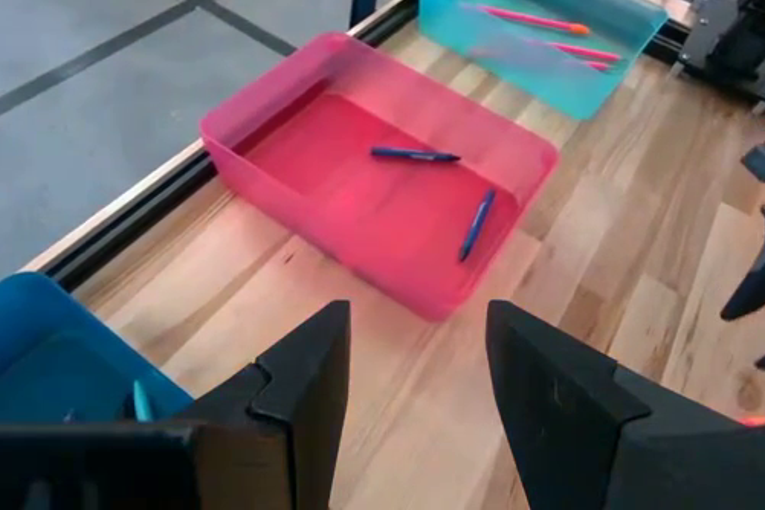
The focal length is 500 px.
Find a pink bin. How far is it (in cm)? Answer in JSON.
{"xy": [339, 103], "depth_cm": 52.7}
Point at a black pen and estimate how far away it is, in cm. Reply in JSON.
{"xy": [489, 197], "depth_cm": 47.2}
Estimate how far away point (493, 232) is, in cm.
45.7
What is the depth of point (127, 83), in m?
1.797
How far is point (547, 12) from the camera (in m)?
0.681
